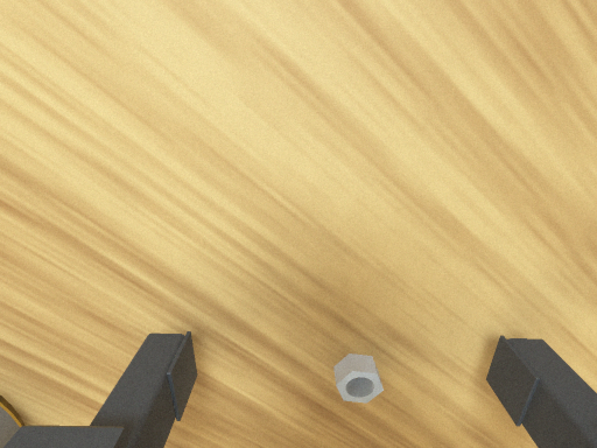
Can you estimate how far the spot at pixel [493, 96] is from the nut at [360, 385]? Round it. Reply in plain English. Close to 0.11 metres.
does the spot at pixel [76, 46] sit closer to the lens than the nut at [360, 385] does Yes.
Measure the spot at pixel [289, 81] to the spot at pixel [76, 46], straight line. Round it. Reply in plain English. My estimate is 0.06 metres.
